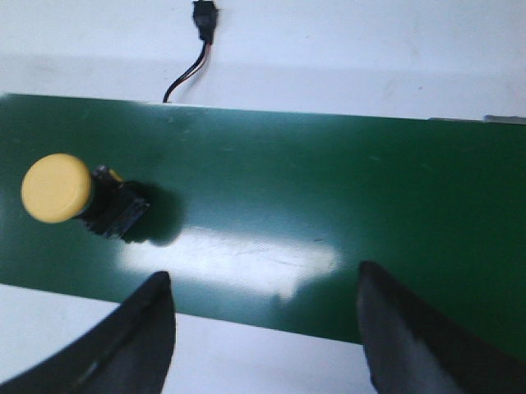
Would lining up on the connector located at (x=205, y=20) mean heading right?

no

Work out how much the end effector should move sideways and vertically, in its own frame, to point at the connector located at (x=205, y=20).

5.2 cm to the left / 8.5 cm up

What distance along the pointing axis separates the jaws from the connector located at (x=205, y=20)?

around 30.2 cm

